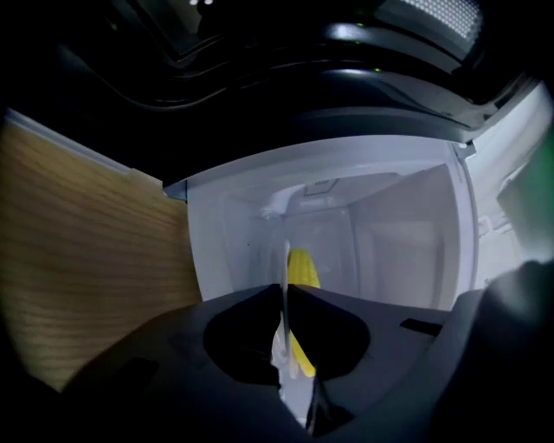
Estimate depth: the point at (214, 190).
The camera is 9.3 centimetres from the point at (214, 190).
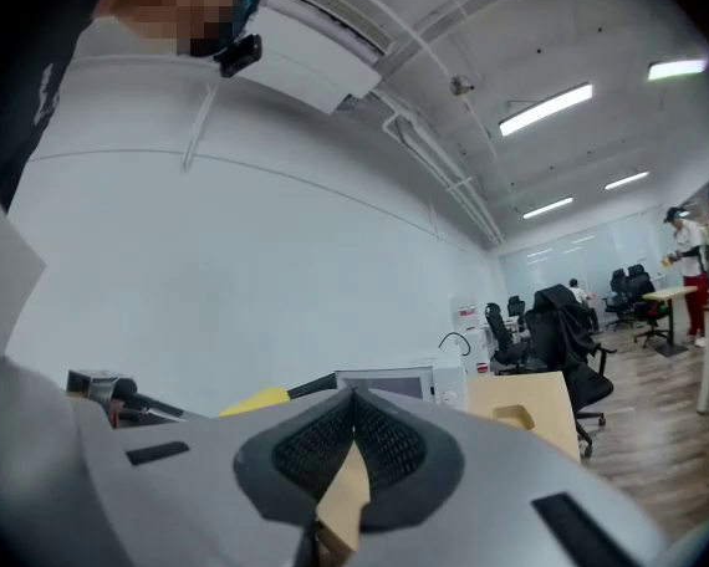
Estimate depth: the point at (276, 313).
The camera is 84.2 centimetres from the point at (276, 313).
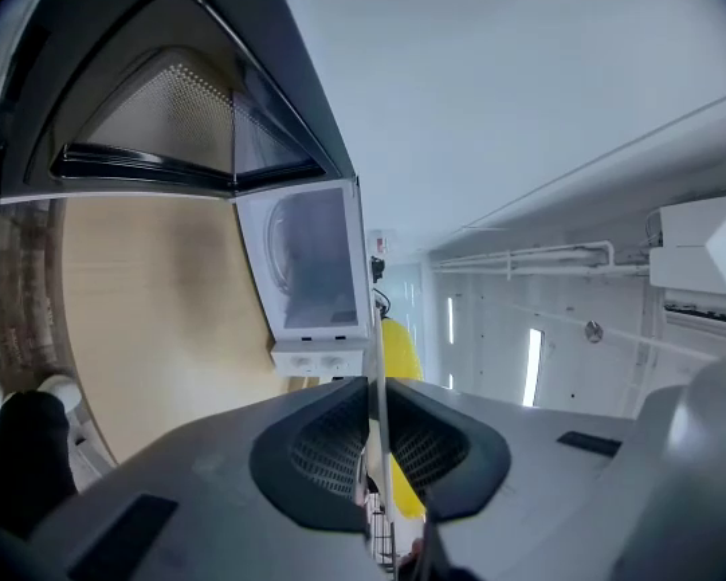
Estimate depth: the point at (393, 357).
The camera is 14.7 centimetres from the point at (393, 357).
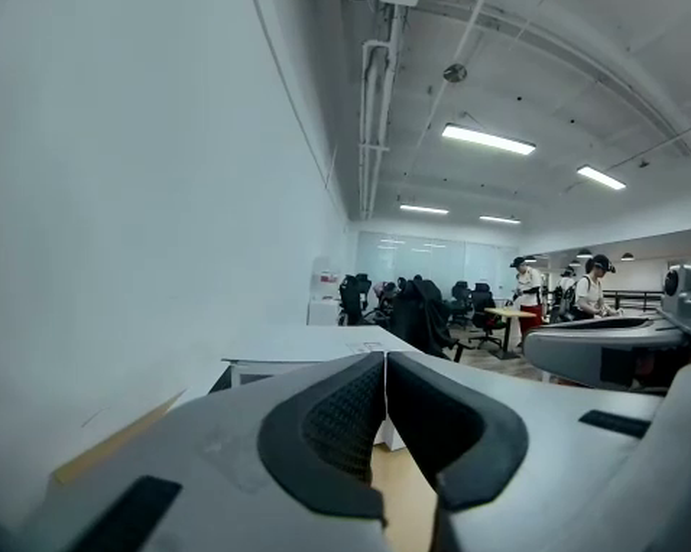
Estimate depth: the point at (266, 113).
The camera is 82.2 centimetres from the point at (266, 113).
